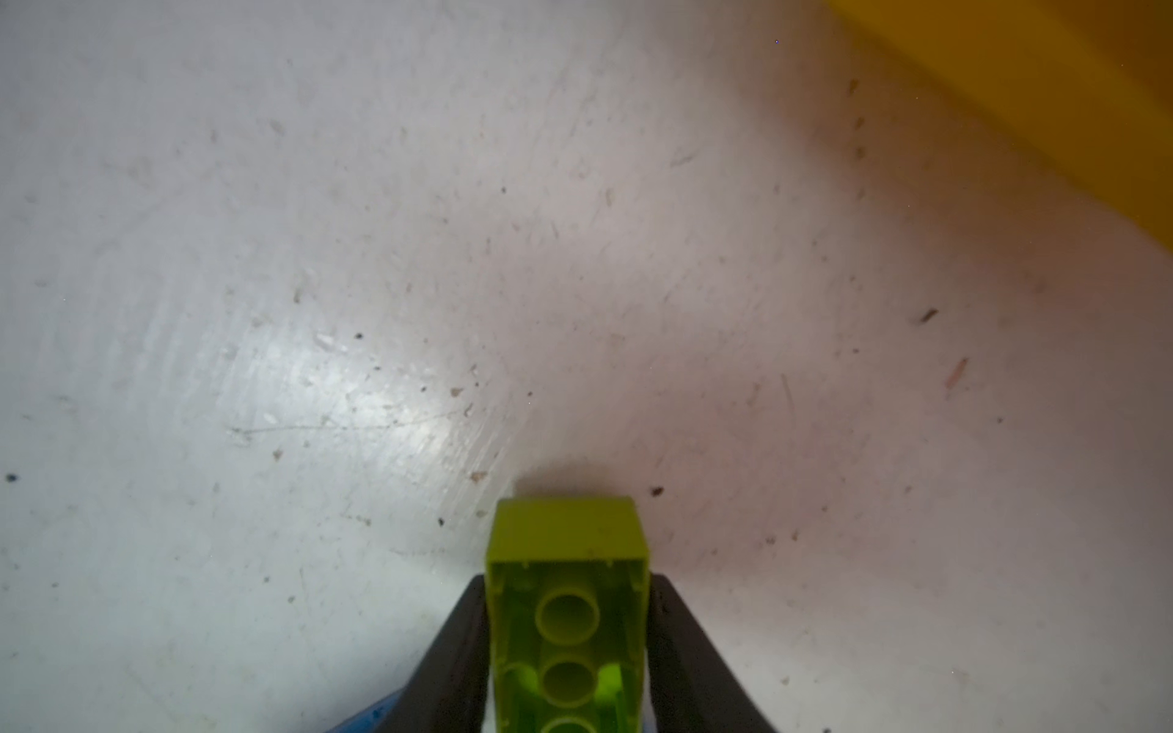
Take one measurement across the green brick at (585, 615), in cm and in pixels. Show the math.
Physical span ≈ 3.2 cm
Edge pixels: (489, 615), (646, 615)
Apparent span = 646 - 489 = 157 px
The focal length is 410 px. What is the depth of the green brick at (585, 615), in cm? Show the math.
Depth = focal length × physical span / apparent span = 410 × 3.2 / 157 = 8.4 cm
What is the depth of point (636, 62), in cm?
7.7
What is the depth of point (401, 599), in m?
0.108
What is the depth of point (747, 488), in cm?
10.1
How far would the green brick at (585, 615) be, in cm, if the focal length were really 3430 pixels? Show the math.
Depth = focal length × physical span / apparent span = 3430 × 3.2 / 157 = 69.9 cm
